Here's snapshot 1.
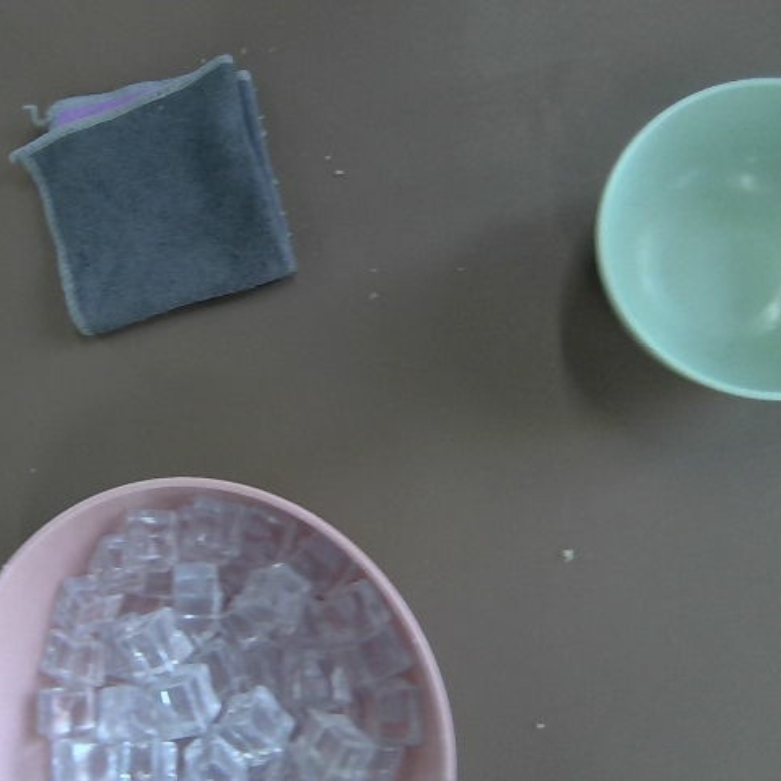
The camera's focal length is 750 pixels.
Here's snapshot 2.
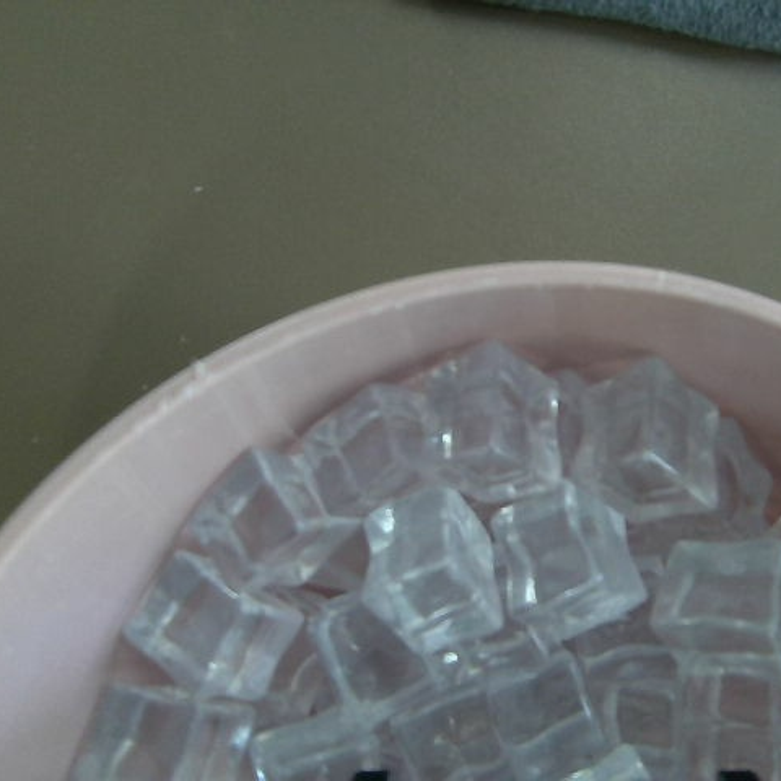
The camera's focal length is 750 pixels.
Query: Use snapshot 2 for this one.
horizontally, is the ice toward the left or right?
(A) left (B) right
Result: A
